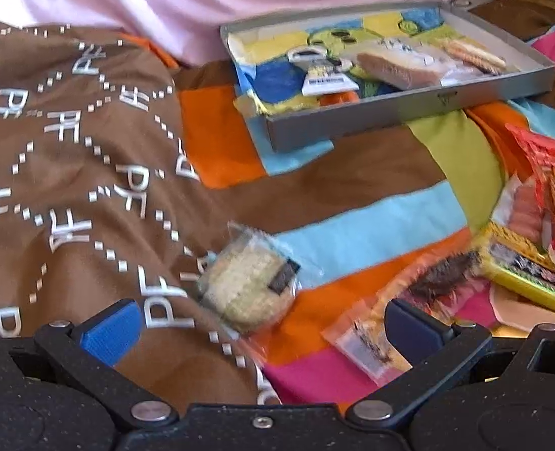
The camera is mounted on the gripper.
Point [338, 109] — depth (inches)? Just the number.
11.5
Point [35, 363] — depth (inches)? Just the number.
3.0
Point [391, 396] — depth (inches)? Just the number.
2.6
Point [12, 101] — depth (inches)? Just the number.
9.5
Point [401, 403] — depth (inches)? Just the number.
2.5
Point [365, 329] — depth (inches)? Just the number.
8.4
